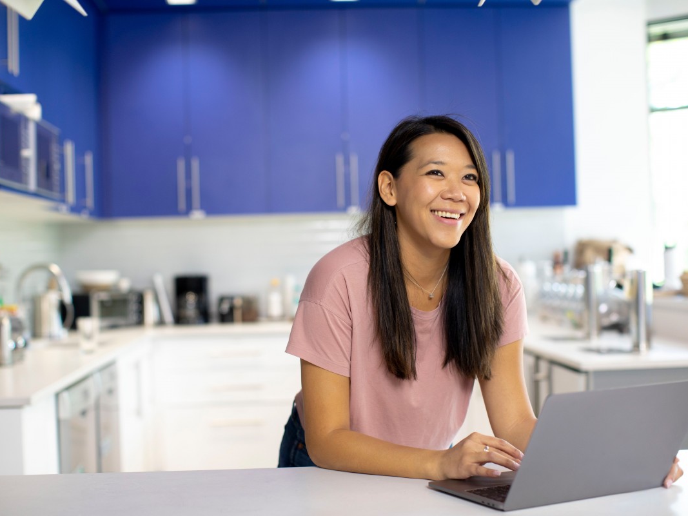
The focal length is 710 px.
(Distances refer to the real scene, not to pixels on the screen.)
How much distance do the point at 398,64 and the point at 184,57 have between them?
1255 mm

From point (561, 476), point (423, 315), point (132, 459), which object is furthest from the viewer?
point (132, 459)

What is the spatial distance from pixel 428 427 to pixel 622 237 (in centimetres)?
330

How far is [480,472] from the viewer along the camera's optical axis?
1.09 meters

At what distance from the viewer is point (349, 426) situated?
4.70ft

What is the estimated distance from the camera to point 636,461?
1.02 m

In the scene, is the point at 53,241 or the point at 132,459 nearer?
the point at 132,459

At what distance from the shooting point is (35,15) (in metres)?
2.99

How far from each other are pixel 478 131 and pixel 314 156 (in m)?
0.98

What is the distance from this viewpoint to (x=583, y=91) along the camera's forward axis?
4.41 m

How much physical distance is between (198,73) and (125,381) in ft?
6.13

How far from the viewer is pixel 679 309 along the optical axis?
10.5 feet

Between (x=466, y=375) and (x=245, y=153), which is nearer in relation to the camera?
(x=466, y=375)

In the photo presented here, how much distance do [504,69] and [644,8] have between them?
3.07ft

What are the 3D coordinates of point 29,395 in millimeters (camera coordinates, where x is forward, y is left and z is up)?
(1983, 882, -387)

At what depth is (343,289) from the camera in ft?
4.61

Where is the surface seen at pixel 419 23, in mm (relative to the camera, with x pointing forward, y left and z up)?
(4216, -446, 1387)

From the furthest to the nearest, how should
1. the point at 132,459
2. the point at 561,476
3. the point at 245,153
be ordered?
the point at 245,153 → the point at 132,459 → the point at 561,476

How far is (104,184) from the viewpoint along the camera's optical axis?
4113mm

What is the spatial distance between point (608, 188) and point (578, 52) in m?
0.86

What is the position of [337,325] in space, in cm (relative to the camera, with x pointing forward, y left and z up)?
(139, 1, -13)

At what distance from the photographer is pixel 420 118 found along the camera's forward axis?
1560mm
